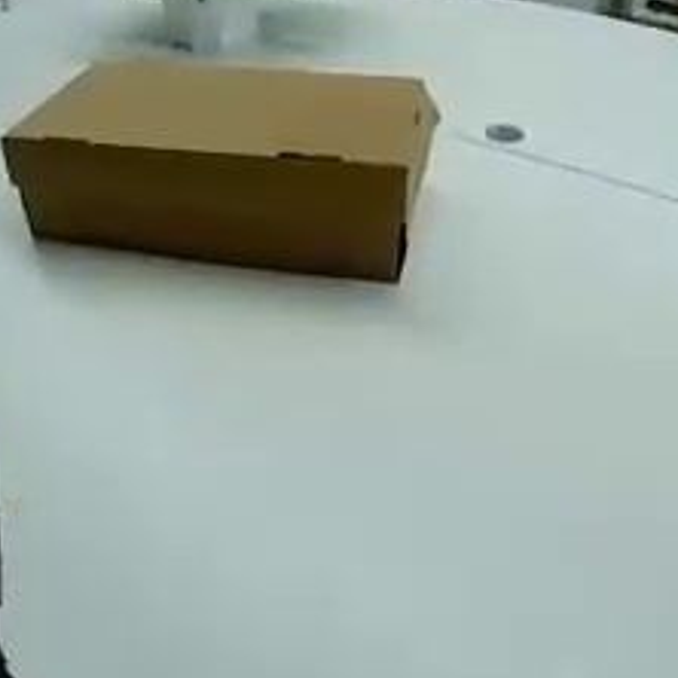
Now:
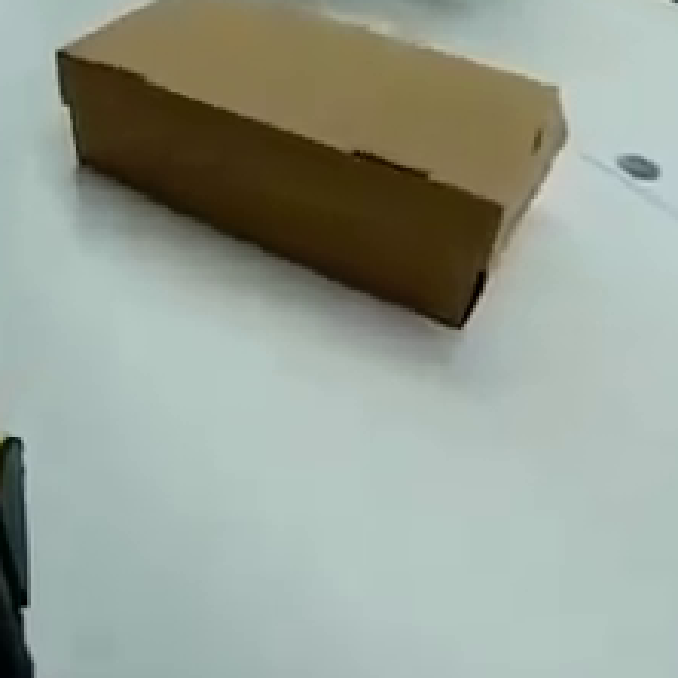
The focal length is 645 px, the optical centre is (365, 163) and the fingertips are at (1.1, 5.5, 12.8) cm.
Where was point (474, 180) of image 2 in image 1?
[378, 156]
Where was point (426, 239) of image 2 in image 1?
[345, 217]
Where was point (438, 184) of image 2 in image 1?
[351, 164]
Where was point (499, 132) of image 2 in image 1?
[387, 118]
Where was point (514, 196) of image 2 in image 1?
[413, 163]
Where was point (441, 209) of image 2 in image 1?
[354, 187]
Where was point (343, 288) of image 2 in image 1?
[280, 275]
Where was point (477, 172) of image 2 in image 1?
[377, 151]
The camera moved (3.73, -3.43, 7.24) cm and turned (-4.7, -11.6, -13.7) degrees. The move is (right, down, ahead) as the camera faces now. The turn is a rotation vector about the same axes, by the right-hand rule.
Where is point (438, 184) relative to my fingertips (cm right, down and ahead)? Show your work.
In image 1: (351, 164)
Lens distortion: small
With the camera's turn undone = (351, 164) rotated by (4.7, 11.6, 13.7) degrees = (488, 123)
Disparity in y = 123 - 184 = -61 px
Pixels from centre = 123 - 163 = -40 px
Depth = (focal length * move down - pixels from centre * move ahead) / disparity = (645 * (-3.43) - (-40) * 7.24) / (-61) = (-2212.35 - (-289.6)) / (-61) = -1922.75 / (-61) = 31.5 cm
Right of the camera = (x - centre x) * depth / focal length = (438 - 365) * 31.5 / 645 = 3.6 cm
Down from the camera = (y - centre y) * depth / focal length = (184 - 163) * 31.5 / 645 = 1.0 cm
From the fingertips = (right, down, depth) - fingertips = (3.6, 1.0, 31.5) - (1.1, 5.5, 12.8) = (2.5, -4.5, 18.7) cm
Would closing now pinch that exact spot? no
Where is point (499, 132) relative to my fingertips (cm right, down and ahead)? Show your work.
In image 1: (387, 118)
Lens distortion: small
With the camera's turn undone = (387, 118) rotated by (4.7, 11.6, 13.7) degrees = (537, 85)
Disparity in y = 85 - 132 = -47 px
Pixels from centre = 85 - 163 = -78 px
Depth = (focal length * move down - pixels from centre * move ahead) / disparity = (645 * (-3.43) - (-78) * 7.24) / (-47) = (-2212.35 - (-564.72)) / (-47) = -1647.63 / (-47) = 35.1 cm
Right of the camera = (x - centre x) * depth / focal length = (499 - 365) * 35.1 / 645 = 7.3 cm
Down from the camera = (y - centre y) * depth / focal length = (132 - 163) * 35.1 / 645 = -1.7 cm
From the fingertips = (right, down, depth) - fingertips = (7.3, -1.7, 35.1) - (1.1, 5.5, 12.8) = (6.2, -7.2, 22.3) cm
Would closing now pinch that exact spot? no
